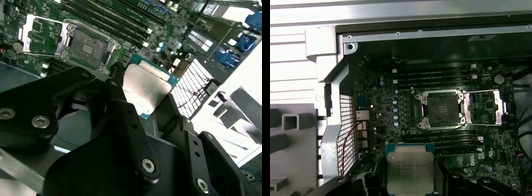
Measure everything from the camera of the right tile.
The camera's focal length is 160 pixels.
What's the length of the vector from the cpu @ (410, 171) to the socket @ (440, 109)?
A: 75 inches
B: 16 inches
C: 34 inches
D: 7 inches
D: 7 inches
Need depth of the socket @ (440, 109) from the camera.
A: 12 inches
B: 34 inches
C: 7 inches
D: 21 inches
A: 12 inches
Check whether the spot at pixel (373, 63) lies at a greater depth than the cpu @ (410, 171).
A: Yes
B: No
A: Yes
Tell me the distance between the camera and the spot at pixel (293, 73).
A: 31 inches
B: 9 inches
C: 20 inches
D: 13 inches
D: 13 inches
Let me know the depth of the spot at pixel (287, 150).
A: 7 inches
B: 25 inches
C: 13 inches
C: 13 inches
